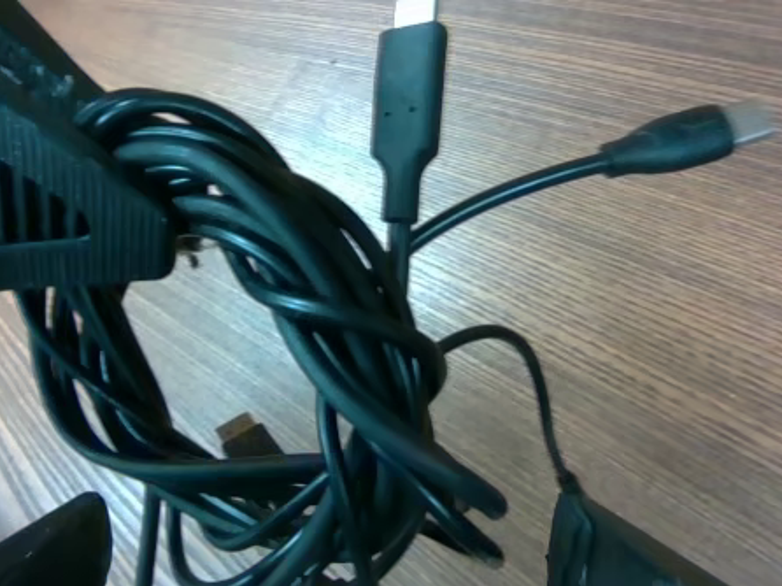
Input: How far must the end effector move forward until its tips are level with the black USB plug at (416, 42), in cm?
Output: 3.5 centimetres.
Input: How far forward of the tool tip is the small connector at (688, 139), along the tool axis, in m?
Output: 0.031 metres.
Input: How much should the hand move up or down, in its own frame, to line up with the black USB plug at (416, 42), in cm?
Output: Up: 7.3 centimetres.
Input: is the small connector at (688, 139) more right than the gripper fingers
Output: Yes.
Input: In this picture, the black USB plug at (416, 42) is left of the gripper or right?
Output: Right.
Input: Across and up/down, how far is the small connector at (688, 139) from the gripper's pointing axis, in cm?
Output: Right: 6.1 centimetres, then up: 5.8 centimetres.
